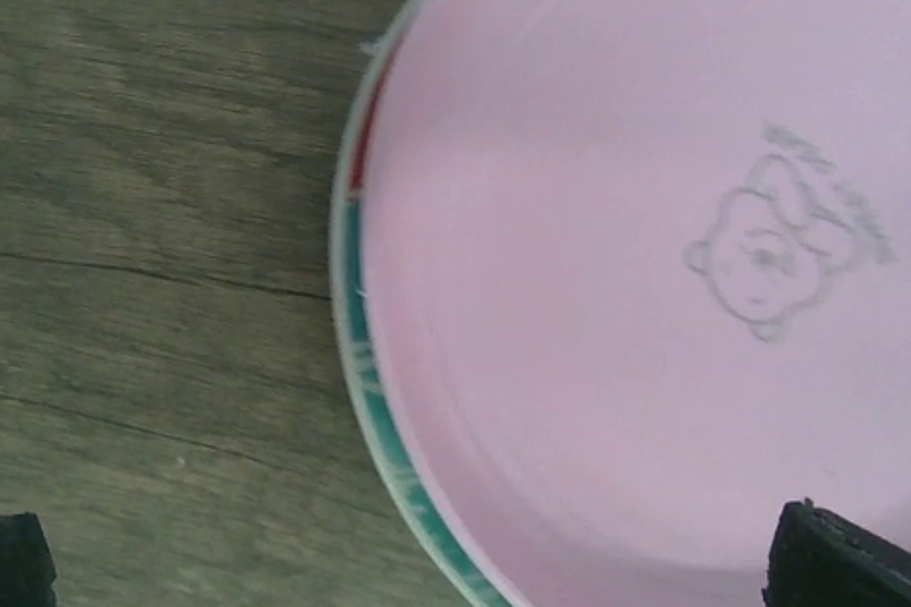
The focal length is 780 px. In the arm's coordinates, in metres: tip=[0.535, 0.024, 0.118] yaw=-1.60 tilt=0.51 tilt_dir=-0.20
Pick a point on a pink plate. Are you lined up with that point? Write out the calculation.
Pink plate: pixel (653, 253)
Going straight down, the gripper lands at: (377, 457)
Error right in the image ≈ 0.064 m
Error up in the image ≈ 0.045 m
Image right, in the arm's axes = (cos(yaw), sin(yaw)) = (cos(-1.60), sin(-1.60)) = (-0.029, -1.000)
Image up, in the arm's axes = (-sin(yaw), cos(yaw)) = (1.000, -0.029)
Move = error right · image right + error up · image up = 0.064 · (-0.029, -1.000) + 0.045 · (1.000, -0.029) = (0.043, -0.065) m
Target = tip + move = (0.535, 0.024) + (0.043, -0.065) = (0.578, -0.041) m
Distance to move = √(0.043² + (-0.065)²) = 0.078 m
Lined up (within 0.02 m)? 0.078 ≥ 0.02, so no
